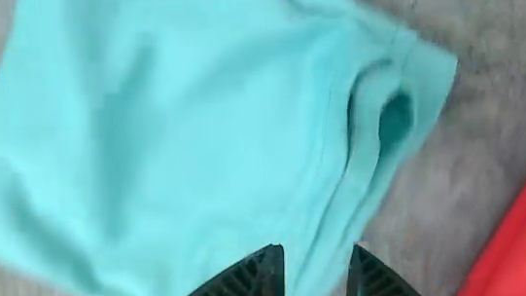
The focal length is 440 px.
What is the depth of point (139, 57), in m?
0.191
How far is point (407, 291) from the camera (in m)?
0.109
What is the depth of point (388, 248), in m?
0.216
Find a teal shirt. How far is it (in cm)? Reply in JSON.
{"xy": [171, 119], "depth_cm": 19.8}
